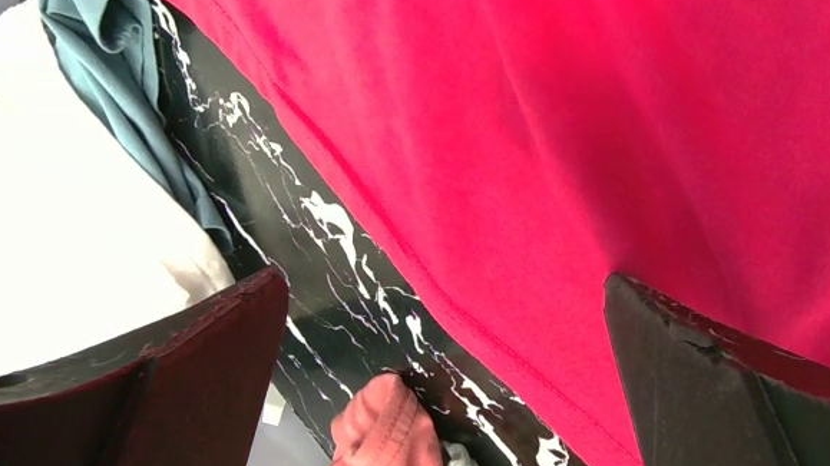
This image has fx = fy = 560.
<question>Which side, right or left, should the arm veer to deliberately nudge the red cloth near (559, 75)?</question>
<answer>right</answer>
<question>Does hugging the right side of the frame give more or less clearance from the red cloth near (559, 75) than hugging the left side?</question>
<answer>less</answer>
